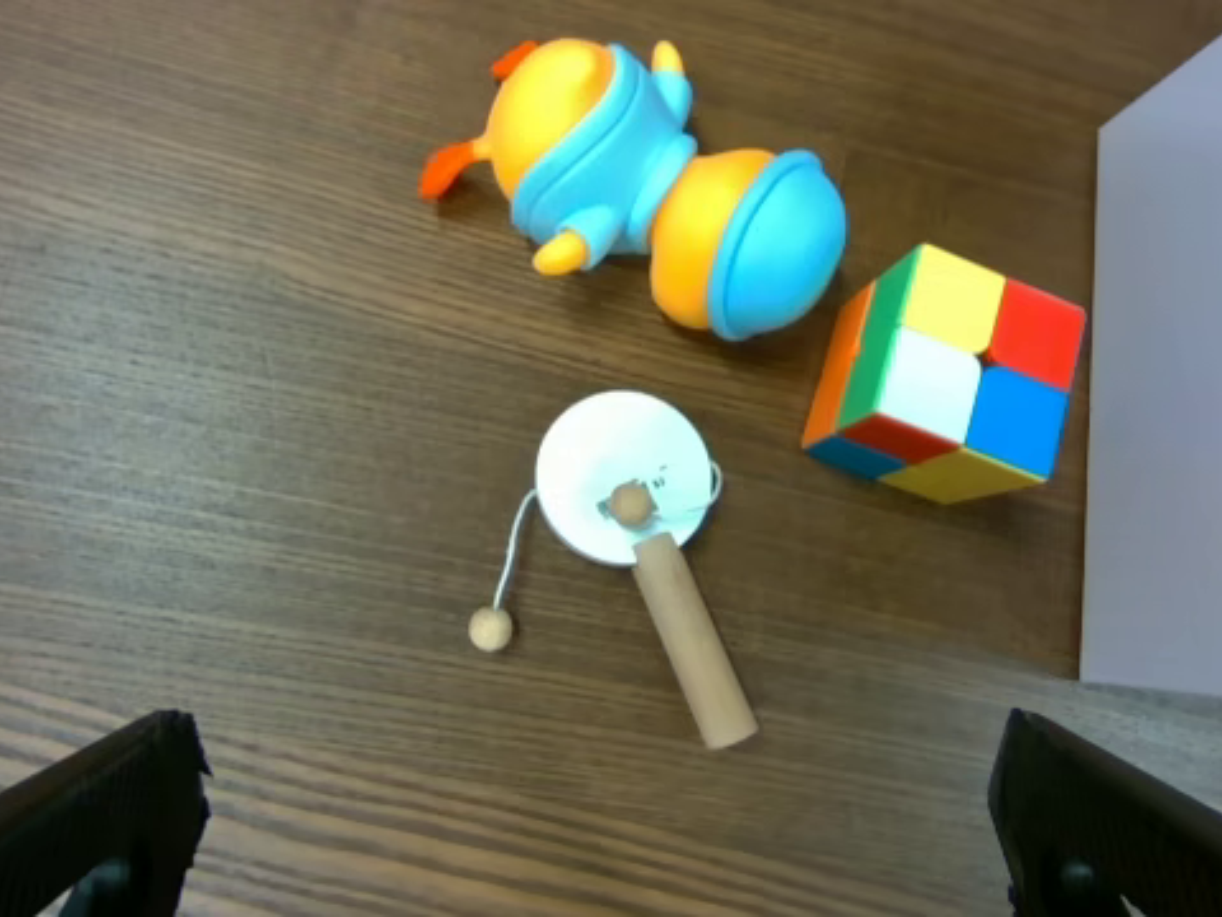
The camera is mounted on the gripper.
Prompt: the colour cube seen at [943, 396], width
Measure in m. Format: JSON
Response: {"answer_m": 0.065}

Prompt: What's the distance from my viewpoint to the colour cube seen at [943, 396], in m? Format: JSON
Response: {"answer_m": 0.208}

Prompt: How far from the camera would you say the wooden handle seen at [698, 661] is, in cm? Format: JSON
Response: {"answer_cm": 22.1}

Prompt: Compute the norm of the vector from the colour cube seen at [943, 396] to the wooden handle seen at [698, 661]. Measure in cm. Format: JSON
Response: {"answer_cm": 9.3}

